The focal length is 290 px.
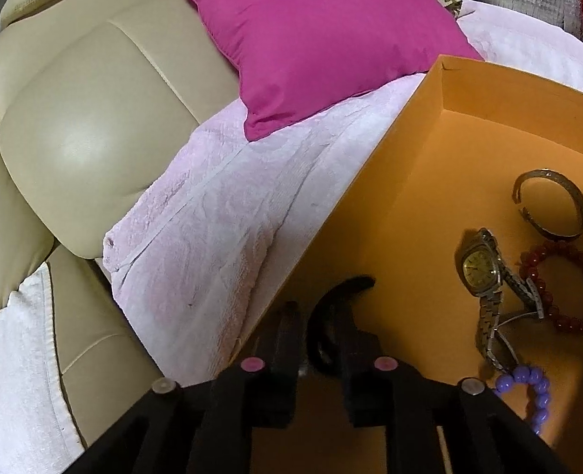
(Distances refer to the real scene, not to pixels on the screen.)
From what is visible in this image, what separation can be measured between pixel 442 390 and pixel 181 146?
0.336 m

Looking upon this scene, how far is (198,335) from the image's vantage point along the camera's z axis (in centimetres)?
19.5

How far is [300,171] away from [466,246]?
145 millimetres

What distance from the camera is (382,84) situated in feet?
0.960

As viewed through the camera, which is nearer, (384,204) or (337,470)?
(337,470)

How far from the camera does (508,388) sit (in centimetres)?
9.5

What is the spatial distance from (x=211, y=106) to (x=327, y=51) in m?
0.157

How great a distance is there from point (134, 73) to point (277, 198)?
0.252 m

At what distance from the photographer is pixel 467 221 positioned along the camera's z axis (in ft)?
0.530

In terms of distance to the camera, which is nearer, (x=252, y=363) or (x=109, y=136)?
(x=252, y=363)

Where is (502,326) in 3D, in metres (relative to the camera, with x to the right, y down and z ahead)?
(0.112, 0.049, 0.118)

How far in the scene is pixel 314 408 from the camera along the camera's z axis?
0.443 feet

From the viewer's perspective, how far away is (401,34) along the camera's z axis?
26.3 cm

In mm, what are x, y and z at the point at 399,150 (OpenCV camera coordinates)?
(69, -56, 169)

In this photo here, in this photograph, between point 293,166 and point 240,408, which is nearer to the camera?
point 240,408

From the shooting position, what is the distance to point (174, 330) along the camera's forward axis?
0.211 m

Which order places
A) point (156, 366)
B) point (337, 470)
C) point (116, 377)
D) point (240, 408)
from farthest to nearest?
point (156, 366), point (116, 377), point (337, 470), point (240, 408)

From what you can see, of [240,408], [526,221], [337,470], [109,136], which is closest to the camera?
[240,408]

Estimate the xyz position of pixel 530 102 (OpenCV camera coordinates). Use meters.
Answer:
(0.200, -0.116, 0.159)

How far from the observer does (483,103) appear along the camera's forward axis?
196 millimetres

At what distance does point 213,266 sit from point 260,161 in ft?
0.367

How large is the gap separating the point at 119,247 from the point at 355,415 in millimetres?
294

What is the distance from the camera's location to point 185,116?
1.010ft
